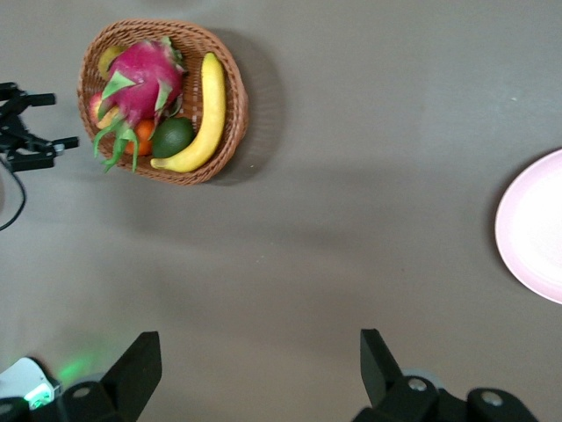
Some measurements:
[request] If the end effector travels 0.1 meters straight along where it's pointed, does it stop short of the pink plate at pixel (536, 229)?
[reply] Yes.
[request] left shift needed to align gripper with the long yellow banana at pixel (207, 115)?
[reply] Yes.
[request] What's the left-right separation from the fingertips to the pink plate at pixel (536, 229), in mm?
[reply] From here, 326 millimeters to the right.
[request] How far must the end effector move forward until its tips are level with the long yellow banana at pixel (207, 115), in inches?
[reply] Approximately 14.9 inches.
